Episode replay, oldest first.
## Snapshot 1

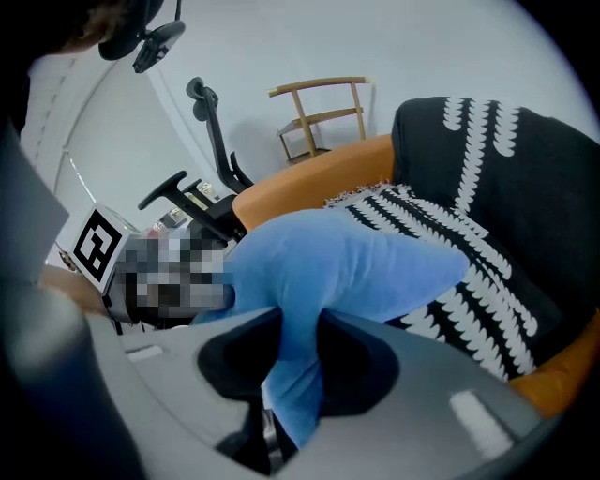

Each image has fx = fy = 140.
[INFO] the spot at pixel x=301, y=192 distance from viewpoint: 0.40 metres
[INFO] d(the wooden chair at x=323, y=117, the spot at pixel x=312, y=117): 0.04 metres
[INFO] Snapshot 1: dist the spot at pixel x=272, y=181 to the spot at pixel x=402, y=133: 0.42 metres
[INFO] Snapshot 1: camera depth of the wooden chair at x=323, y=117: 0.42 metres
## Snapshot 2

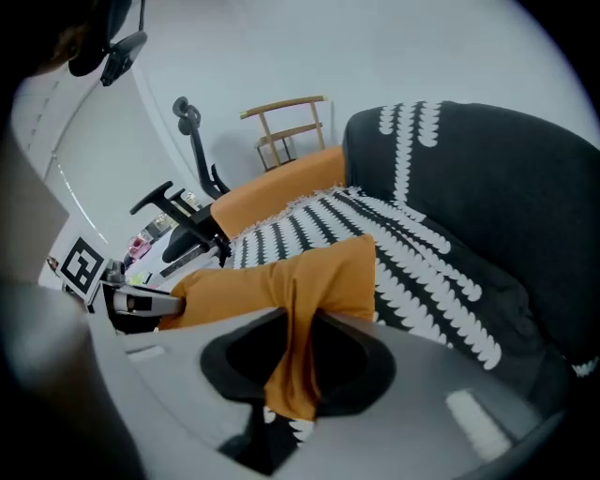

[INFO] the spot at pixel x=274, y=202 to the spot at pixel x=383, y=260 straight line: 0.40 metres
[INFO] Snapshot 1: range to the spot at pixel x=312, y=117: 0.41 metres
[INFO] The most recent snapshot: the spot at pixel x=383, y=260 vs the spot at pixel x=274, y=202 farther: the spot at pixel x=274, y=202
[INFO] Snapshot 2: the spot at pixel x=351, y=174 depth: 0.50 metres
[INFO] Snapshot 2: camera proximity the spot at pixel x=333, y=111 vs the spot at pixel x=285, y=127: the spot at pixel x=333, y=111
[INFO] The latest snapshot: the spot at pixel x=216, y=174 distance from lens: 0.79 metres
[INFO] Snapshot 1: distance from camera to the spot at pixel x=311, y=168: 0.37 metres
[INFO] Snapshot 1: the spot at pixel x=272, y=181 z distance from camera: 0.39 metres
